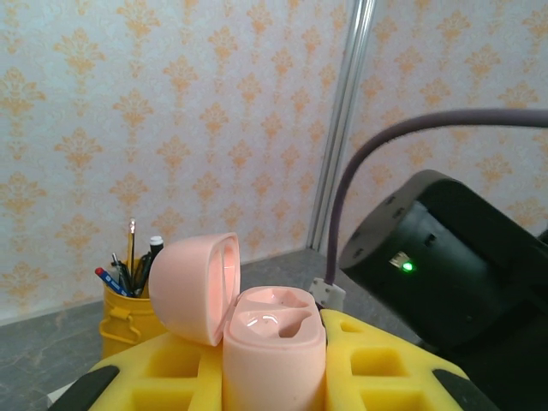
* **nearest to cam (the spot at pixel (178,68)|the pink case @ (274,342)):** the pink case @ (274,342)
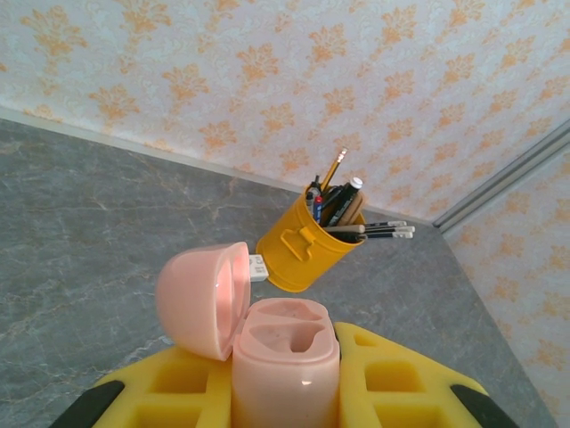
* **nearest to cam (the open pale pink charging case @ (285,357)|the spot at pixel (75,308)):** the open pale pink charging case @ (285,357)
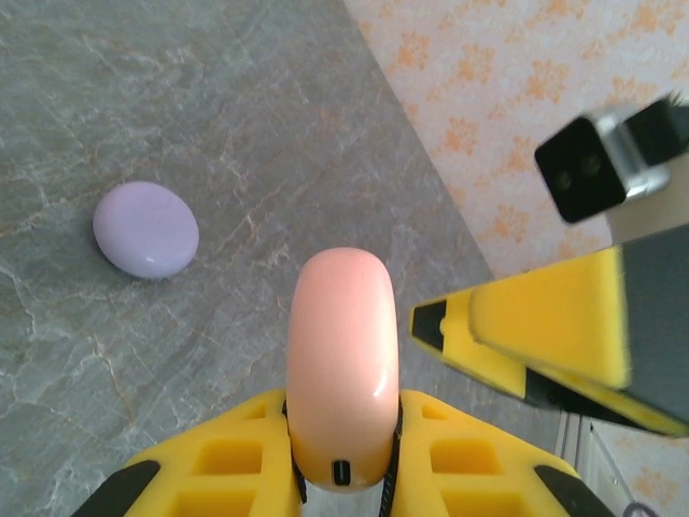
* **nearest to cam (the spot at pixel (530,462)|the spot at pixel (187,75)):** the spot at pixel (530,462)
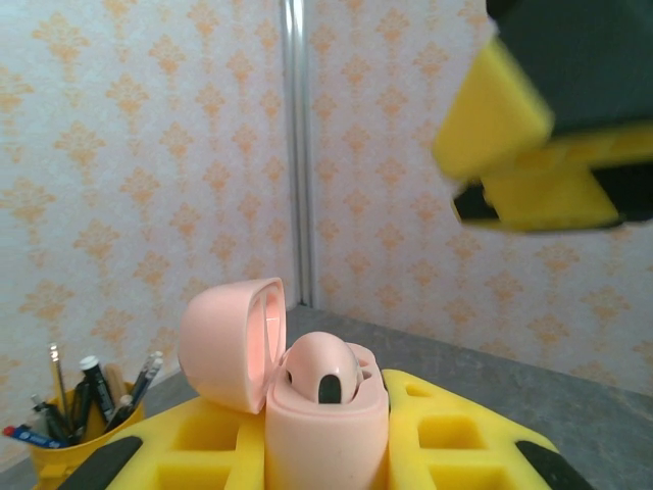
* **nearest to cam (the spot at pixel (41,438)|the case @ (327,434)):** the case @ (327,434)
